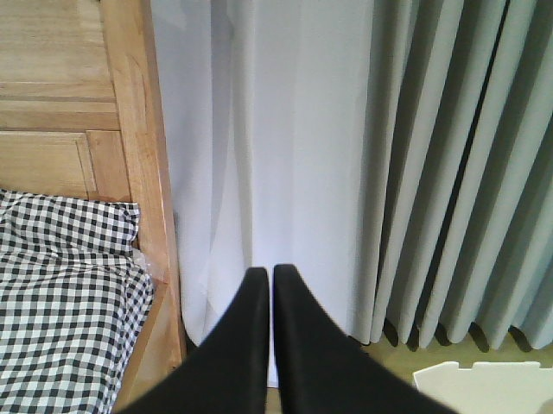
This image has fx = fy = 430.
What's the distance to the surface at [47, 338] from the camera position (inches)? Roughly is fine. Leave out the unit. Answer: 24
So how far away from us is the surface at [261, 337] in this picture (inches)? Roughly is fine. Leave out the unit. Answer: 3
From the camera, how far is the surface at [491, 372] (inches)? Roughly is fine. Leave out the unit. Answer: 26
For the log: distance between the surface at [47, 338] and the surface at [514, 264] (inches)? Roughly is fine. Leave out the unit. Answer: 43
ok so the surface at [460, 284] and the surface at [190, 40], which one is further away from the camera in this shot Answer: surface at [460, 284]
